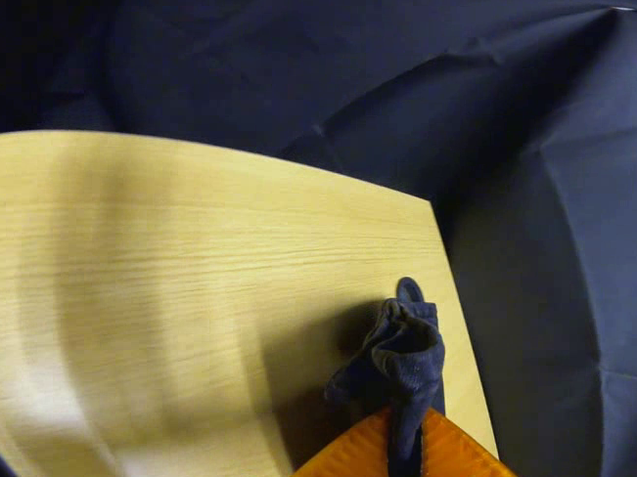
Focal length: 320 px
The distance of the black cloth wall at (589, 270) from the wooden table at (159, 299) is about 44 centimeters.
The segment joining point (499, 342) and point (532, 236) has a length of 19 centimeters.
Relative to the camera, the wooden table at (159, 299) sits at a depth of 17 centimeters.
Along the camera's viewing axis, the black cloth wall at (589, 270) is 28 centimeters out.
